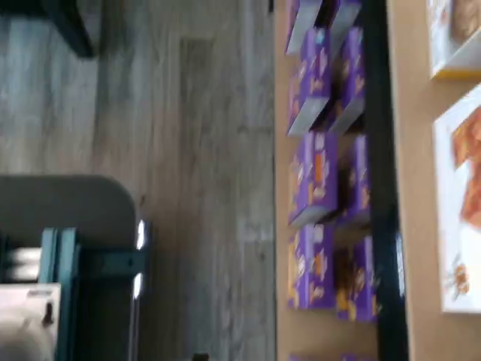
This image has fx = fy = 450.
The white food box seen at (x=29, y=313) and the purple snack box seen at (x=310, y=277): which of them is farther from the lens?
purple snack box

